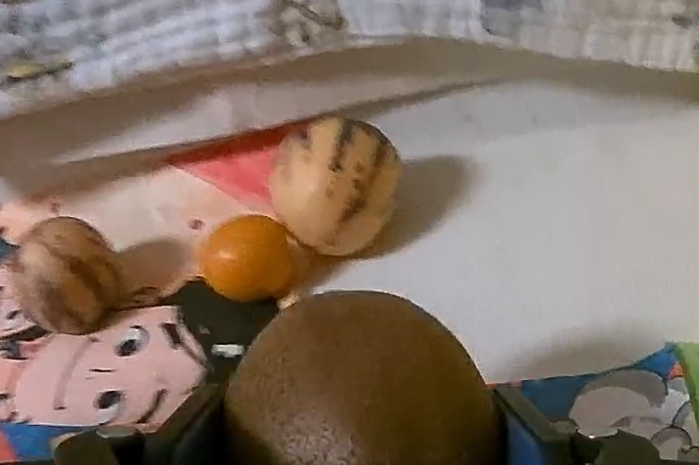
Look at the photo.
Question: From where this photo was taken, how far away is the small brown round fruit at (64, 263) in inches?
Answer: approx. 11.0 in

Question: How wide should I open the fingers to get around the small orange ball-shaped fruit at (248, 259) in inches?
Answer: approx. 1.5 in

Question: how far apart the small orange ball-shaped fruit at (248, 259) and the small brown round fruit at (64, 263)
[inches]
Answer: approx. 3.1 in

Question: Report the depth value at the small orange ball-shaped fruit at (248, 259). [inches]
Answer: approx. 10.8 in

